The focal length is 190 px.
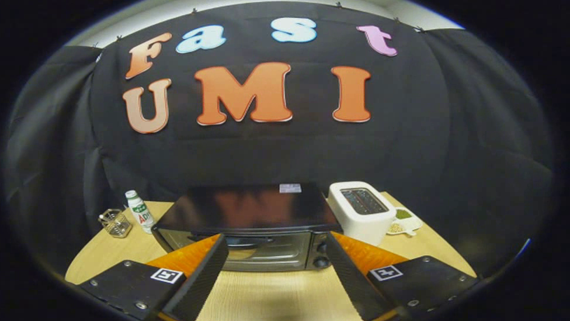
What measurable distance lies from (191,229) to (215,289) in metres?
0.18

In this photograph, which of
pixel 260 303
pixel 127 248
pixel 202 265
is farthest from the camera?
pixel 127 248

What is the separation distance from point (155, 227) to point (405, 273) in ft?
1.37

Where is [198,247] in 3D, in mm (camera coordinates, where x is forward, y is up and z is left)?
(115, -72, 62)

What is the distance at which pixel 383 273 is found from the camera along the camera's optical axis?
0.227 feet

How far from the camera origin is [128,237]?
0.47m

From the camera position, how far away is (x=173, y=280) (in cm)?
6.1

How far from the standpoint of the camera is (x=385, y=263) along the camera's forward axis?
3.32 inches

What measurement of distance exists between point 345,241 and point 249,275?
14.43 inches

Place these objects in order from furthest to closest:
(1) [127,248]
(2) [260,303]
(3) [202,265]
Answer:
(1) [127,248] → (2) [260,303] → (3) [202,265]

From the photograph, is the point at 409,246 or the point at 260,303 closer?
the point at 260,303

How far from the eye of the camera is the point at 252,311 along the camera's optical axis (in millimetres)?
254

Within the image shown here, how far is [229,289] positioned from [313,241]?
0.765 ft

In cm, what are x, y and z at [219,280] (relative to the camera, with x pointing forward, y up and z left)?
(34.4, -32.1, 15.2)

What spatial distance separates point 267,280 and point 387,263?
0.38 m

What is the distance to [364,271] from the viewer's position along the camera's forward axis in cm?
8.0

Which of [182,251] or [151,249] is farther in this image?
[151,249]

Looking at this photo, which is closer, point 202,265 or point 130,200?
point 202,265

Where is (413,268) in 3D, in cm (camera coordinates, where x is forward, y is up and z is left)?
(6.7, -6.3, -6.9)

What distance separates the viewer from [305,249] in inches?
13.28

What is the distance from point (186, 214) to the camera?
369 millimetres

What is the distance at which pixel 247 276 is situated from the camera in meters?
0.36

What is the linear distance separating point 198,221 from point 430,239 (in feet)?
2.12
